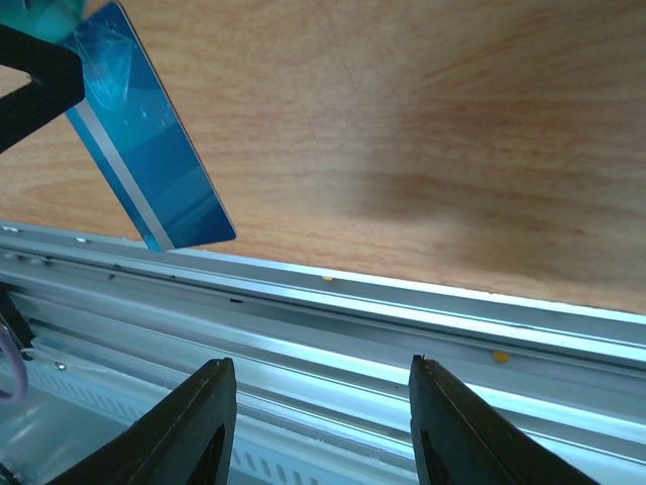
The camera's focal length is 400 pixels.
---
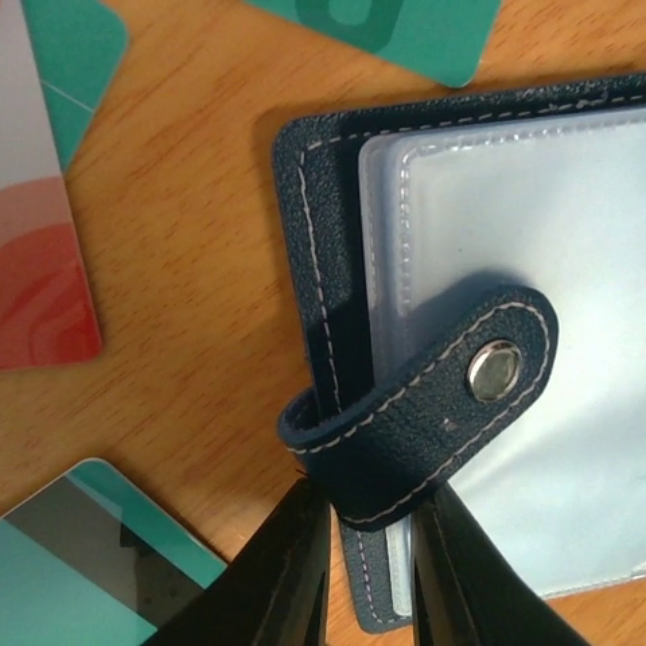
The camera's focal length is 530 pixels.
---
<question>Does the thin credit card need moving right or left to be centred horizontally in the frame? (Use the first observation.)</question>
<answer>right</answer>
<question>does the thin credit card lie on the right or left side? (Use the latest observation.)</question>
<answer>right</answer>
